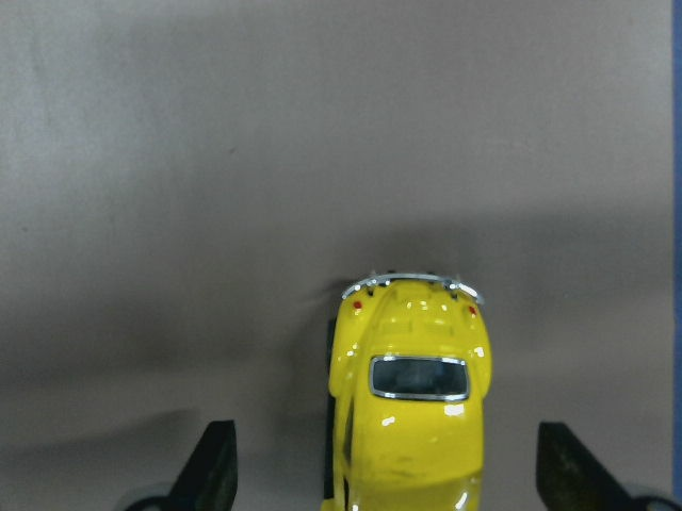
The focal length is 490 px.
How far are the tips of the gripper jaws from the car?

About 4 cm.

